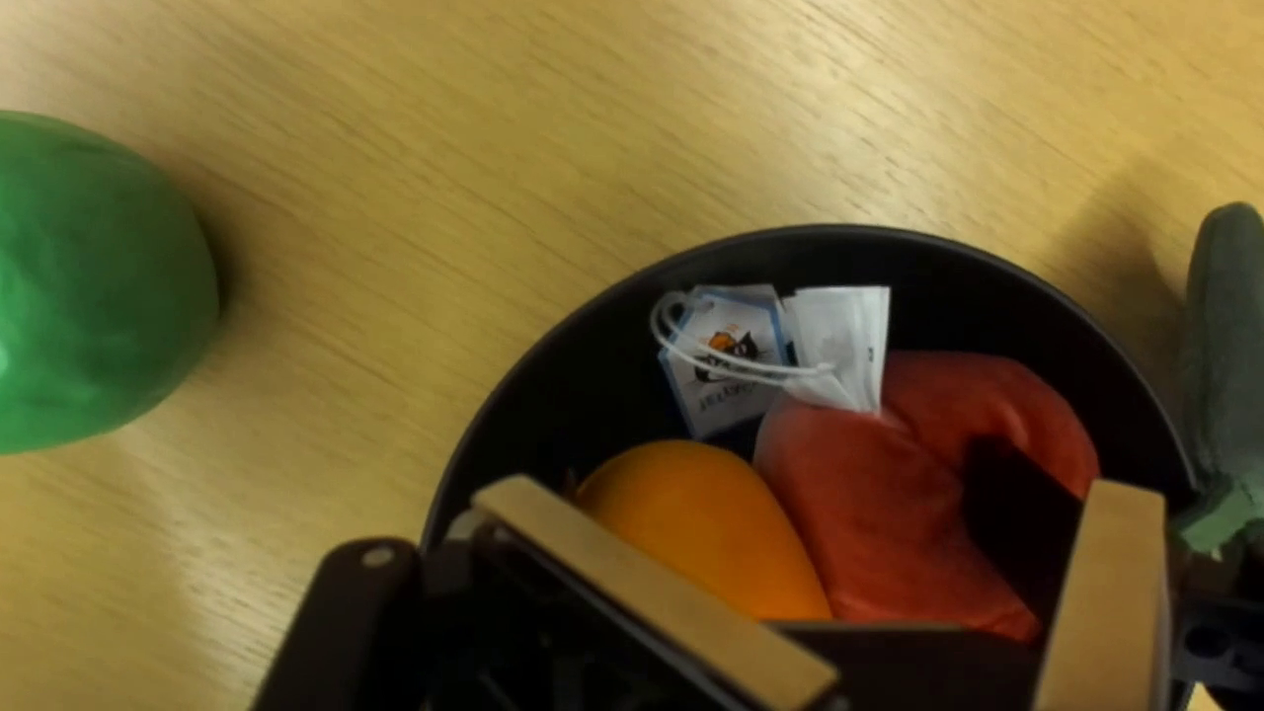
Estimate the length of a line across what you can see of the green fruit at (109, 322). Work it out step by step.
Actual size ≈ 6.5 cm
Edge pixels: (109, 140), (109, 430)
Apparent size = 430 - 140 = 290 px
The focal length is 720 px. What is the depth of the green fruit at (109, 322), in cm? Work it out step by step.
Depth = focal length * actual size / apparent size = 720 * 6.5 / 290 = 16.1 cm
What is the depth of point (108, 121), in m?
0.195
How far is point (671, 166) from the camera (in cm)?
20.1
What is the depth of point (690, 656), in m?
0.079
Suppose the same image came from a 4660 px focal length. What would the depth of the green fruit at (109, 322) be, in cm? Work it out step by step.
Depth = focal length * actual size / apparent size = 4660 * 6.5 / 290 = 104.4 cm
